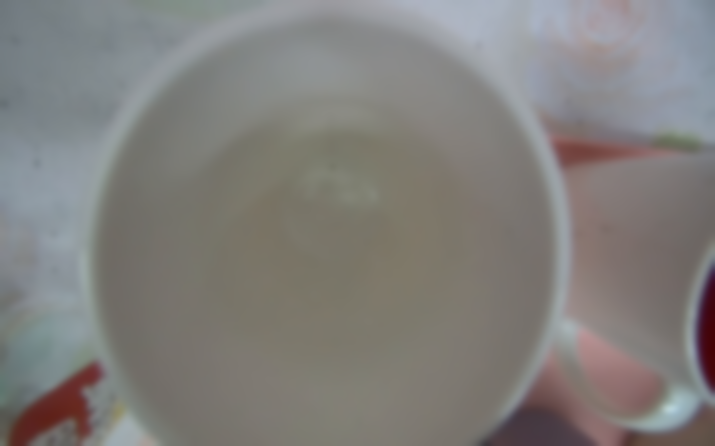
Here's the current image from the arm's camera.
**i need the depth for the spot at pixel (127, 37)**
Its depth is about 12.6 cm.

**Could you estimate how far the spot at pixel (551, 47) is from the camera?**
Estimated at 14.5 cm.

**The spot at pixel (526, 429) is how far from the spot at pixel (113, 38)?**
31.6 cm

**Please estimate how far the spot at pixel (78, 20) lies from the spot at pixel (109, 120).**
It comes to 4.6 cm.

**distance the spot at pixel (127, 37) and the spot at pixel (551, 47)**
22.9 cm

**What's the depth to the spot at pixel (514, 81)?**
Close to 14.6 cm.

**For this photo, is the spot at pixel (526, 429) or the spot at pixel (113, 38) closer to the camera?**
The spot at pixel (113, 38) is closer.

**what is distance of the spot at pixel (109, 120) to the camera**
It's roughly 13.0 cm from the lens.

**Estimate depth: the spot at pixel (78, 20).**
I'd estimate 12.3 cm.

